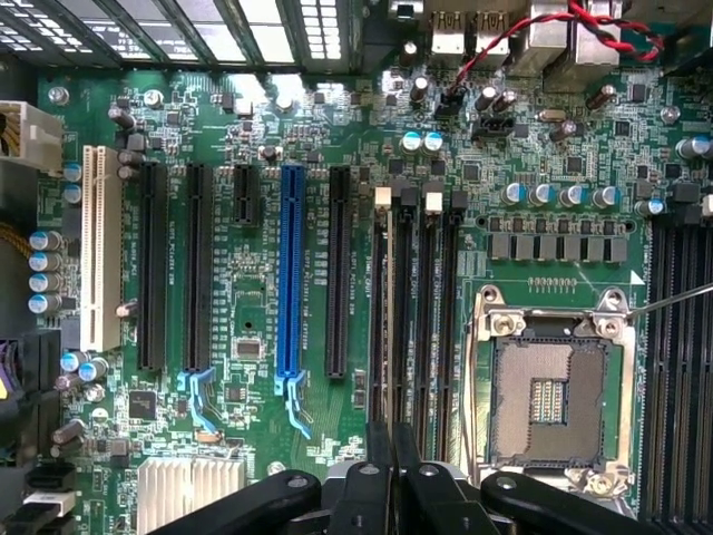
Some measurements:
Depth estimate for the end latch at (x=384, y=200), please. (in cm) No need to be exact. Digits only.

18

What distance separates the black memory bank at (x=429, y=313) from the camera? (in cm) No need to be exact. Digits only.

20

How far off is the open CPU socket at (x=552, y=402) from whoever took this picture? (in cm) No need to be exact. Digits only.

20

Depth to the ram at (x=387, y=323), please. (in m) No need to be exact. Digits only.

0.19

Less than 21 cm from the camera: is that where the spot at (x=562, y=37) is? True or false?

true

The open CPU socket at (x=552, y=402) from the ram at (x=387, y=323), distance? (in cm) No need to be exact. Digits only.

8

